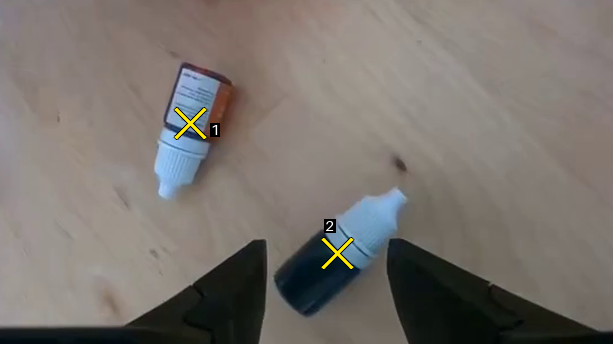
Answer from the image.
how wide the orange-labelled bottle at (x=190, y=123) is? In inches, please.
0.7

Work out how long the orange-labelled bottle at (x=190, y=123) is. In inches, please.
2.0

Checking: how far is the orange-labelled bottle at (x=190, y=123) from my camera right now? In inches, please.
4.9

